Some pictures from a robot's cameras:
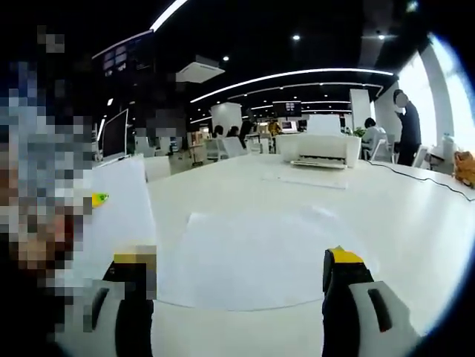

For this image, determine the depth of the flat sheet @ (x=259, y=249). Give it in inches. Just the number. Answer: 8.2
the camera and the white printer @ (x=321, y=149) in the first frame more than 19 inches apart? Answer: Yes
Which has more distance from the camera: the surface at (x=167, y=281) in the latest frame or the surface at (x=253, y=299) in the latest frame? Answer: surface at (x=167, y=281) in the latest frame
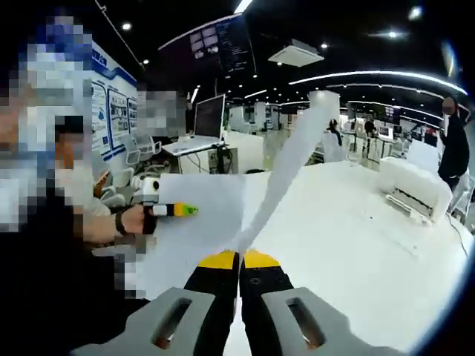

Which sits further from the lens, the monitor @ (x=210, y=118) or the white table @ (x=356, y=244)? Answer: monitor
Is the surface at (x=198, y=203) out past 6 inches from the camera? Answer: Yes
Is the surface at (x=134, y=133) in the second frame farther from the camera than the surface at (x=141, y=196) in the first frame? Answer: Yes
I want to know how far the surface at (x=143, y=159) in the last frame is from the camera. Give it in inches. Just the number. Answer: 104.8
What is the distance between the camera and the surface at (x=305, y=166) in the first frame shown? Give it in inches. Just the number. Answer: 25.7
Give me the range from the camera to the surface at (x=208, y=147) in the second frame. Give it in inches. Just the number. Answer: 28.3
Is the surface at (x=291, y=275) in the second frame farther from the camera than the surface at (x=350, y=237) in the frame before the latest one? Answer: Yes
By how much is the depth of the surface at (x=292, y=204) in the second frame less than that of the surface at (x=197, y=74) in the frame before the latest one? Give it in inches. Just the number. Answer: 92.8
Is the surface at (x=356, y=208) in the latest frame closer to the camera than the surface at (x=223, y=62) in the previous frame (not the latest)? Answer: Yes
